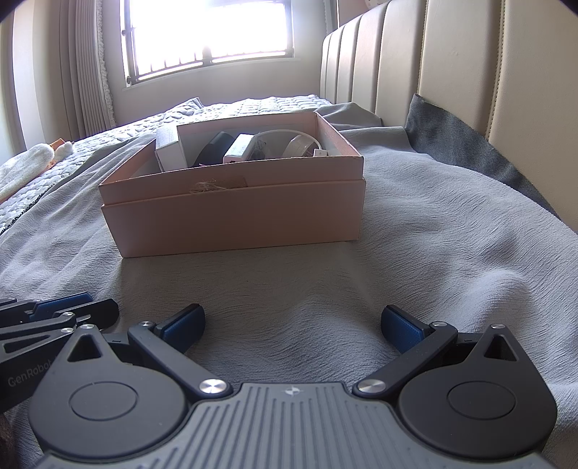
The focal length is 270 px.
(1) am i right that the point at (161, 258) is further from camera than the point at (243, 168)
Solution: Yes
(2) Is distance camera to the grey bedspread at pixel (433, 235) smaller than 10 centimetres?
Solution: No
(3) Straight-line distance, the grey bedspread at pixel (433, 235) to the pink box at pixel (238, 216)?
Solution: 15.4 centimetres
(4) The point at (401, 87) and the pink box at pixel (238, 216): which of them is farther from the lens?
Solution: The point at (401, 87)
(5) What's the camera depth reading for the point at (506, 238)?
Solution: 16.3 centimetres
